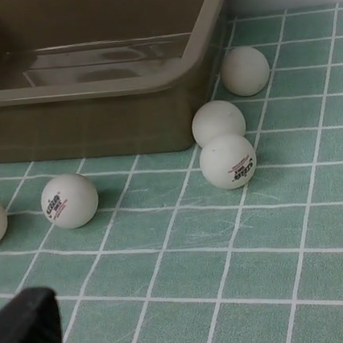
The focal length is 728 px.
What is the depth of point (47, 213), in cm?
52.6
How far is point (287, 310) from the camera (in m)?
0.44
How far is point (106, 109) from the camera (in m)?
0.54
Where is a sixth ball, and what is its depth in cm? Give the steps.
Position in the image: (245, 71)
Edges: (242, 96), (248, 46)
Apparent span = √((248 − 242)² + (96 − 46)²) = 50 px
Real span ≈ 4.1 cm
Distance from the camera = focal length × real span ÷ apparent span = 728 × 4.1 ÷ 50 = 59.7 cm
